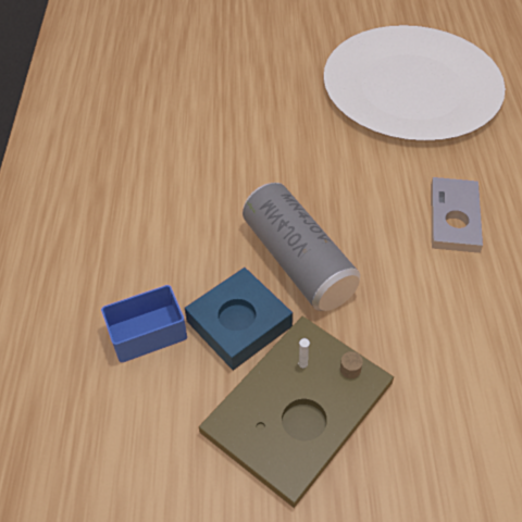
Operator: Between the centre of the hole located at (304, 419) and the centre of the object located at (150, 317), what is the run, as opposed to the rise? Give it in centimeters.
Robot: 16.8 centimetres.
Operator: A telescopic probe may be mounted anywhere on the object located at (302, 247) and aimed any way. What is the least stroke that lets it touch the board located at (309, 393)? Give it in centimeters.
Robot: 1.2 centimetres.
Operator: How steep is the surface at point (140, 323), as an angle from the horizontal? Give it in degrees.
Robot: 0 deg.
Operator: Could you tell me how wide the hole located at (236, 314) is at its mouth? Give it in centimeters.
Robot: 3.4 centimetres.
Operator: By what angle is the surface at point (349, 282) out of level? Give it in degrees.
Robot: 90 deg.
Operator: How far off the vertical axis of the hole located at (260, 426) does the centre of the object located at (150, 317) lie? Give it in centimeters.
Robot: 14.3 centimetres.
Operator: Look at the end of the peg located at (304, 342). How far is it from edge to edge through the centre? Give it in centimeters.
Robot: 0.8 centimetres.
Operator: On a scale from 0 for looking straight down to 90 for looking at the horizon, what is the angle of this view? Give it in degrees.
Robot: 38 deg.
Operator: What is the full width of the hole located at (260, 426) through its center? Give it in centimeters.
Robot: 0.7 centimetres.
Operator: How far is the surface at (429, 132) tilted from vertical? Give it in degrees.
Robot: 80 deg.
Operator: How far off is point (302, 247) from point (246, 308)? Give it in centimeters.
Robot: 7.6 centimetres.
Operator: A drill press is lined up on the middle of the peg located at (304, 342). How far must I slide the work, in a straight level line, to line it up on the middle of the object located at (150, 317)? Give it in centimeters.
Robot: 14.7 centimetres.
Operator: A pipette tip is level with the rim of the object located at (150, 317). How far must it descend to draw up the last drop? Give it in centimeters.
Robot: 3.0 centimetres.
